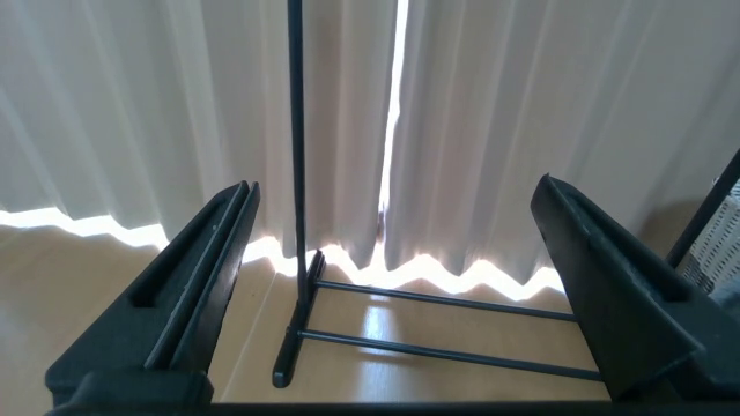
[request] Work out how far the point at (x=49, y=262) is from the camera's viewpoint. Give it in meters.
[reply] about 1.052 meters
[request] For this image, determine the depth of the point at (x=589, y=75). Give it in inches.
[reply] about 28.0 inches
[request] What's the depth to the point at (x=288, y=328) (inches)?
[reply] about 34.5 inches
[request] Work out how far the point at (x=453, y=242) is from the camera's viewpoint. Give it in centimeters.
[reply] about 99.4 centimeters
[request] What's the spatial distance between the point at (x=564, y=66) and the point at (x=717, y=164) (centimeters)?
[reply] about 42.3 centimeters
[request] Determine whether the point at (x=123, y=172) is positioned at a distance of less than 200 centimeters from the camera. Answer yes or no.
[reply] yes
